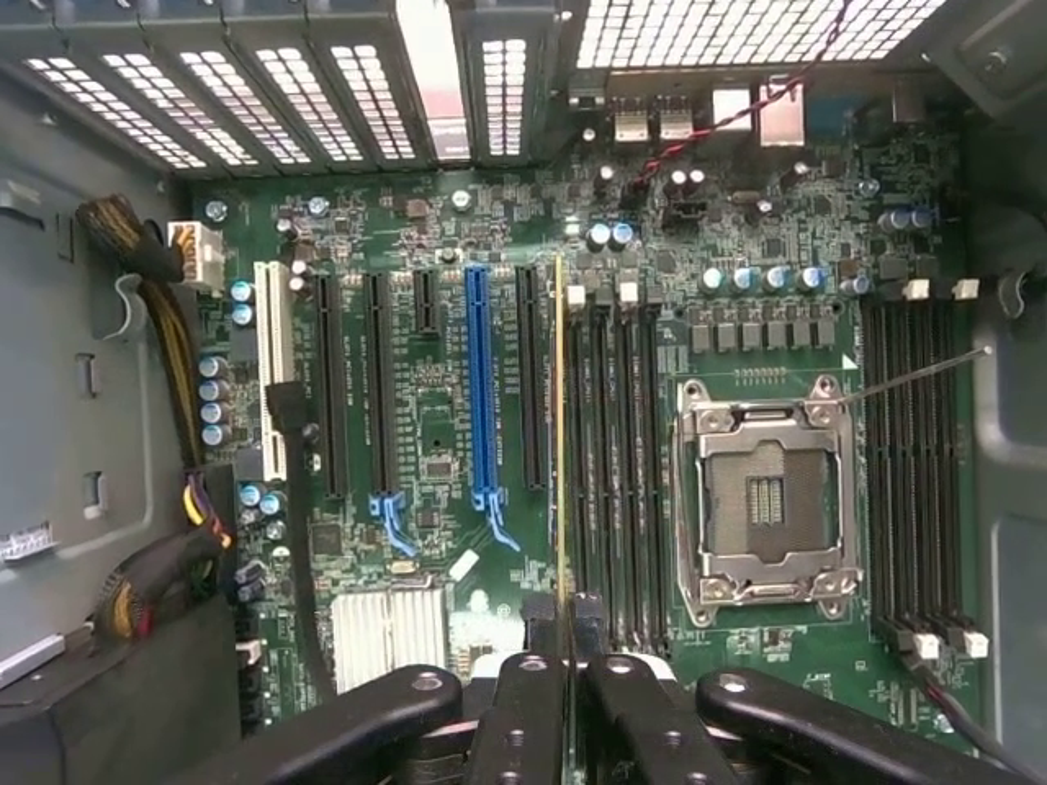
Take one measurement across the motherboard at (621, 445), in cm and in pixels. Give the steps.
Actual span ≈ 30.8 cm
Edges: (233, 463), (967, 430)
Span in pixels = √((967 − 233)² + (463 − 430)²) = 735 px
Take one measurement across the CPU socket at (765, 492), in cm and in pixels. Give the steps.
Actual span ≈ 8.3 cm
Edges: (762, 401), (770, 602)
Span in pixels = √((770 − 762)² + (602 − 401)²) = 201 px
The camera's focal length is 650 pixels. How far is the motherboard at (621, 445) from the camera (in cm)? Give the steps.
Depth = focal length × actual span ÷ span in pixels = 650 × 30.8 ÷ 735 = 27.2 cm
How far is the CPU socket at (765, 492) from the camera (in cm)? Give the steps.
Depth = focal length × actual span ÷ span in pixels = 650 × 8.3 ÷ 201 = 26.8 cm
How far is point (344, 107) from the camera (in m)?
0.205
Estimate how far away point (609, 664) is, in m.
0.114
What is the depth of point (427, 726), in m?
0.094
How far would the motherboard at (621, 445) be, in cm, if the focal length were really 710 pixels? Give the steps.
Depth = focal length × actual span ÷ span in pixels = 710 × 30.8 ÷ 735 = 29.8 cm
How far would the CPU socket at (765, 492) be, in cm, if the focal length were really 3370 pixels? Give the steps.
Depth = focal length × actual span ÷ span in pixels = 3370 × 8.3 ÷ 201 = 139.2 cm
